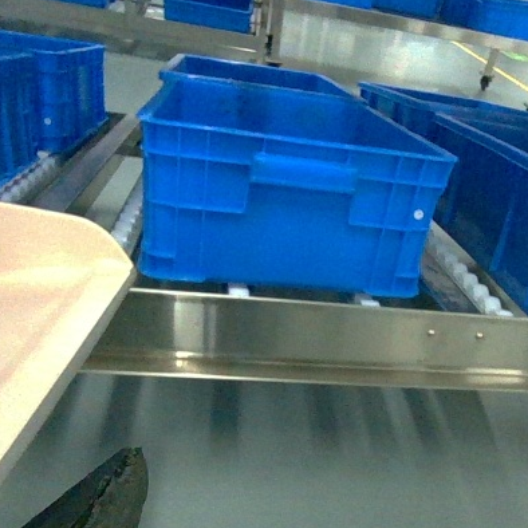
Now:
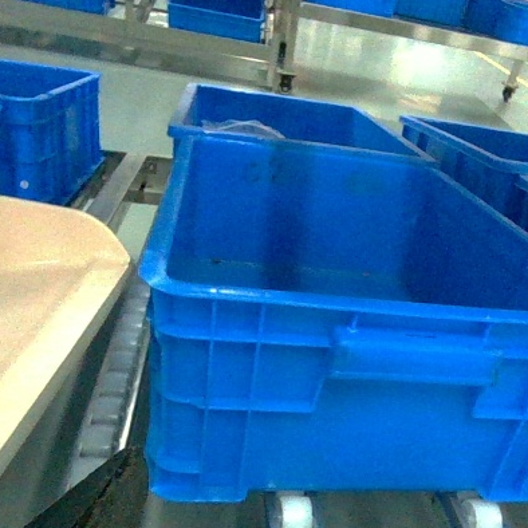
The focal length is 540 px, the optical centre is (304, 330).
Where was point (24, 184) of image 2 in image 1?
[48, 121]
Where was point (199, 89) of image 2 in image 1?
[186, 58]
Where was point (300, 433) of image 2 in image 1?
[238, 231]
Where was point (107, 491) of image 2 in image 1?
on the gripper
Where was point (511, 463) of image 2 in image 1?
[383, 266]
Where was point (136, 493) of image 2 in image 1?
on the gripper
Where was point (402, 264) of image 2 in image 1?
hidden
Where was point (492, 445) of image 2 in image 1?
[367, 250]
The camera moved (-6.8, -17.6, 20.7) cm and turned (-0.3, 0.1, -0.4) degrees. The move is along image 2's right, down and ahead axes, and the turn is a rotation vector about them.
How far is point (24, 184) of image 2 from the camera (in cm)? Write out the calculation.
In image 1: (48, 121)
Lens distortion: small
With the camera's turn undone = (48, 121) rotated by (0.3, -0.1, 0.4) degrees = (48, 116)
Shift in y = 116 − 184 = -68 px
Pixels from centre = 116 − 330 = -214 px
Depth = (focal length × move down − pixels from centre × move ahead) ÷ shift = (540 × (-17.6) − (-214) × 20.7) ÷ (-68) = (-9504 − (-4429.8)) ÷ (-68) = -5074.2 ÷ (-68) = 74.6 cm
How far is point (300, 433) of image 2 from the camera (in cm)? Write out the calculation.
In image 1: (238, 231)
Lens distortion: small
With the camera's turn undone = (238, 231) rotated by (0.3, -0.1, 0.4) degrees = (238, 228)
Shift in y = 228 − 433 = -205 px
Pixels from centre = 228 − 330 = -102 px
Depth = (focal length × move down − pixels from centre × move ahead) ÷ shift = (540 × (-17.6) − (-102) × 20.7) ÷ (-205) = (-9504 − (-2111.4)) ÷ (-205) = -7392.6 ÷ (-205) = 36.1 cm
